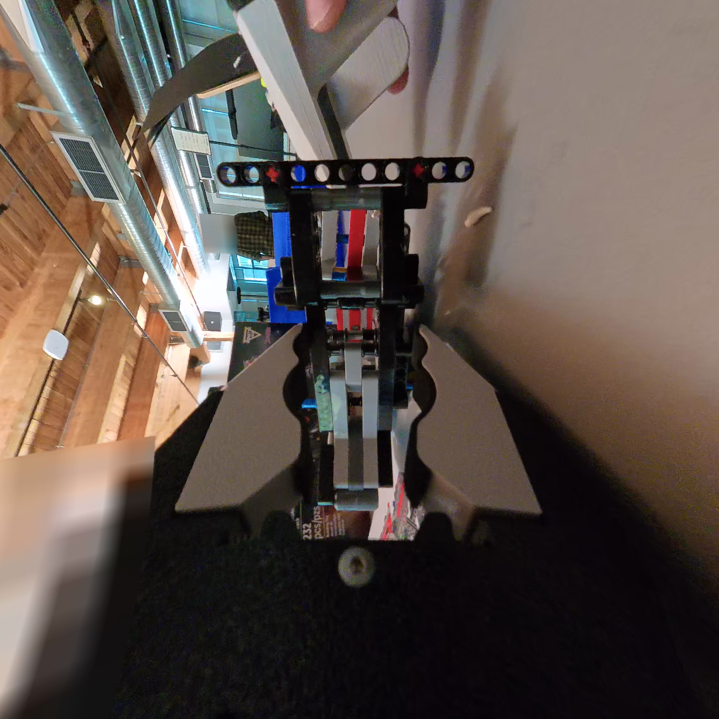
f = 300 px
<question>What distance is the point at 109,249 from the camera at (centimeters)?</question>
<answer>455.1 cm</answer>
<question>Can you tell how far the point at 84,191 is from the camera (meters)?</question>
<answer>3.825 m</answer>
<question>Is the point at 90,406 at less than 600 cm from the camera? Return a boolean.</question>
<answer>true</answer>
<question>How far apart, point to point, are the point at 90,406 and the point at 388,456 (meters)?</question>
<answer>5.087 m</answer>
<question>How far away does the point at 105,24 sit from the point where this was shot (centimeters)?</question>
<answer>375.4 cm</answer>
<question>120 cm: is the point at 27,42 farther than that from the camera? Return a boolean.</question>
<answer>true</answer>
